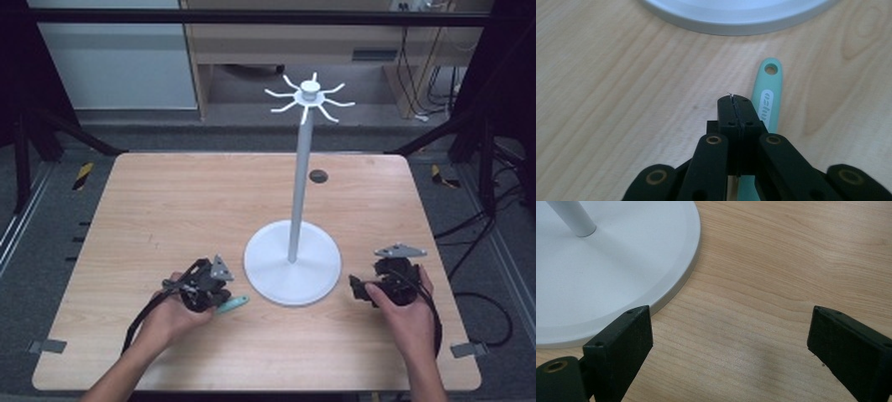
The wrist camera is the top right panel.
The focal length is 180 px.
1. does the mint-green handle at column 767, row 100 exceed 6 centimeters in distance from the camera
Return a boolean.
True
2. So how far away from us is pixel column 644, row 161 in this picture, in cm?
Looks like 11.2 centimeters.
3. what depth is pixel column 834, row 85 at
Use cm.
The depth is 11.2 centimeters.
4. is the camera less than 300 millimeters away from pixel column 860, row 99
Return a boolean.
True
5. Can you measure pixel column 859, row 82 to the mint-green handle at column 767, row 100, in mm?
Best guess: 61 millimeters.
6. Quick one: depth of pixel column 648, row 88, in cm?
Maybe 12.3 centimeters.
